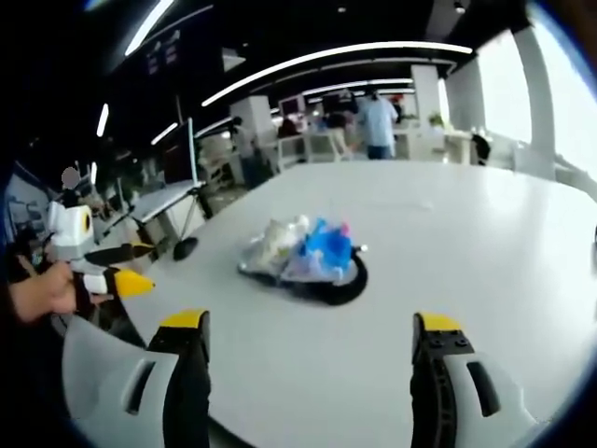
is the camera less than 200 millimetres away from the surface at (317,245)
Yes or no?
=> no
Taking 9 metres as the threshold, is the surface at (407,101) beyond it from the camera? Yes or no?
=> no
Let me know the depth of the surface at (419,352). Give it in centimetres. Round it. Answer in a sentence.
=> Relative to the camera, the surface at (419,352) sits at a depth of 7 centimetres.
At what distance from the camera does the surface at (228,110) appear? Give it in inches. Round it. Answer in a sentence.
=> The range from the camera to the surface at (228,110) is 182 inches.
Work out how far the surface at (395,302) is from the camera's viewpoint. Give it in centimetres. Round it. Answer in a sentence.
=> Along the camera's viewing axis, the surface at (395,302) is 26 centimetres out.
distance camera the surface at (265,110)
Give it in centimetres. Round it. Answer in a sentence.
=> The surface at (265,110) is at a depth of 482 centimetres.
